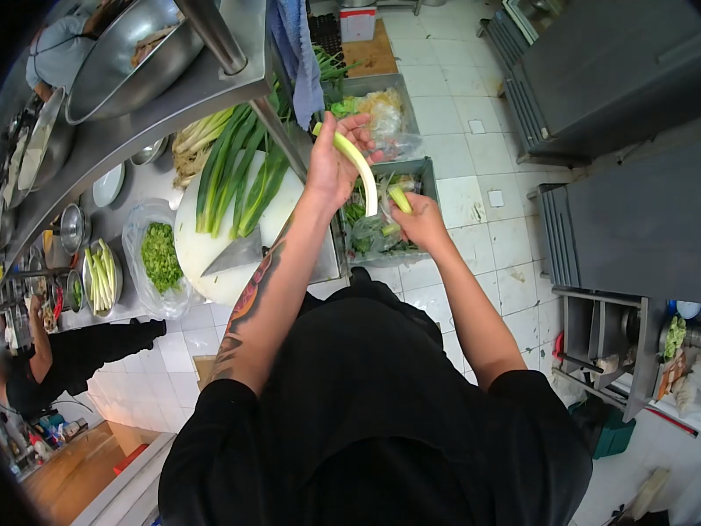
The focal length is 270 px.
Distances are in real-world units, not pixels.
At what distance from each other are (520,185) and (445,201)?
53.8 cm

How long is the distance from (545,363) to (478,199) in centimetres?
121.4

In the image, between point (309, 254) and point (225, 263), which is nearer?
point (309, 254)

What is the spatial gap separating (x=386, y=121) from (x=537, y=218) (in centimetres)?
120.9

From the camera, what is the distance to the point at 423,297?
4.796 feet

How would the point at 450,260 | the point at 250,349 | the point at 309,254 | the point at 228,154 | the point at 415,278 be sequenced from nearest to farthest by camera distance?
the point at 250,349, the point at 309,254, the point at 450,260, the point at 228,154, the point at 415,278

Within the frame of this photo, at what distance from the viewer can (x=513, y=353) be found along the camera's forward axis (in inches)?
15.31

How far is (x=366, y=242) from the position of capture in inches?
40.57

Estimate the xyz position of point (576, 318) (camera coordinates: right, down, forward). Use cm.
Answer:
(143.4, 34.9, 125.4)

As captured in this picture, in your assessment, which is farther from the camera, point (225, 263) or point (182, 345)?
point (182, 345)

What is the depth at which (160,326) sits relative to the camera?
1417 mm

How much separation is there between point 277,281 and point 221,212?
1.033 ft

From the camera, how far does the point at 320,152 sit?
0.349 m

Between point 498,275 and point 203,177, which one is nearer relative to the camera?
point 203,177

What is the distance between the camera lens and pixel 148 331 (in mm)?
1316

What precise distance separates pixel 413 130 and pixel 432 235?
598 mm

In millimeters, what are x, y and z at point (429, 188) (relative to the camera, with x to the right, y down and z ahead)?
(276, -267, 904)

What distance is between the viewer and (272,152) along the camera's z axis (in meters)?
0.563

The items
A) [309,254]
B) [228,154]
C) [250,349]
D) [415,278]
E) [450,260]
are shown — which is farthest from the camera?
[415,278]

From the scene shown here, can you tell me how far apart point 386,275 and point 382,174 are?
2.046 ft

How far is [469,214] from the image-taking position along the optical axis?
1433 millimetres

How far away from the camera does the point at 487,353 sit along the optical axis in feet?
1.322

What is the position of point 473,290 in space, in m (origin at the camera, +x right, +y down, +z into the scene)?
(0.212, 0.047, 0.434)
